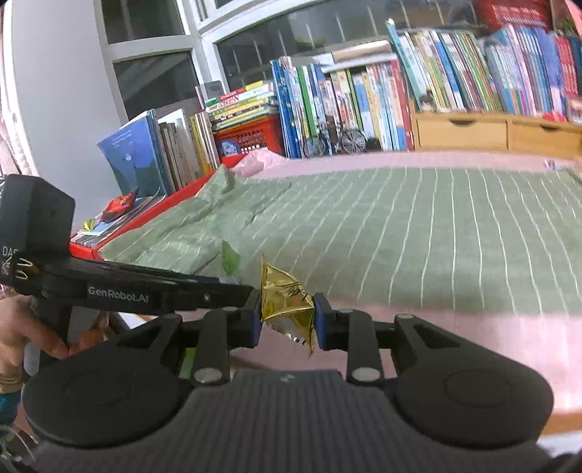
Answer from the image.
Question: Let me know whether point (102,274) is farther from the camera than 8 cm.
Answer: Yes

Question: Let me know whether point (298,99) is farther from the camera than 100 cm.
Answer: No

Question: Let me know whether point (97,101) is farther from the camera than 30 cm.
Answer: Yes

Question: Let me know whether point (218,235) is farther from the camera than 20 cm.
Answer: Yes

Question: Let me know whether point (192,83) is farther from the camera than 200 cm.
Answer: No

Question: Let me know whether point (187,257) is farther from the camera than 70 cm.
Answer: No

